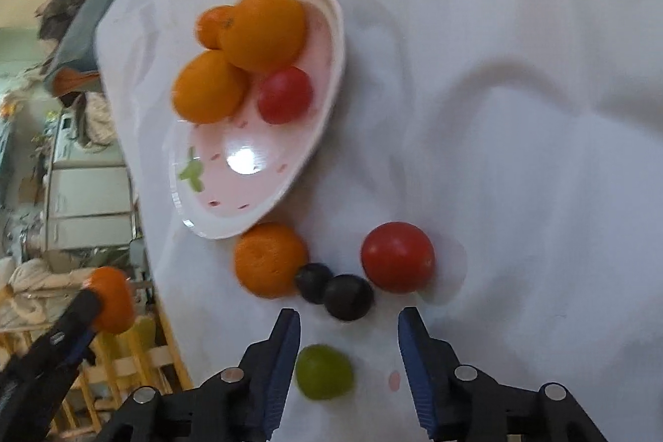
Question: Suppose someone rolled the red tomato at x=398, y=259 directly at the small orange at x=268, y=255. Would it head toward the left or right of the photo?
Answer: left

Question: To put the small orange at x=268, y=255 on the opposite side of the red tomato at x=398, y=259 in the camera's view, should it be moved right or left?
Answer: right

